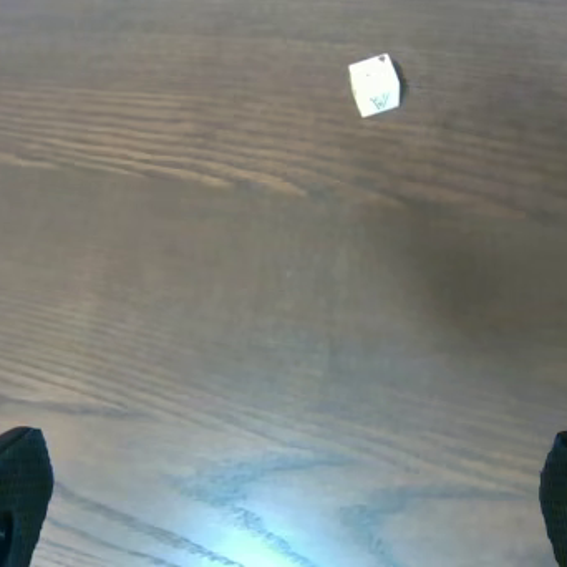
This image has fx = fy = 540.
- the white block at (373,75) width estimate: 3.4 centimetres
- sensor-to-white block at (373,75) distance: 39.8 centimetres
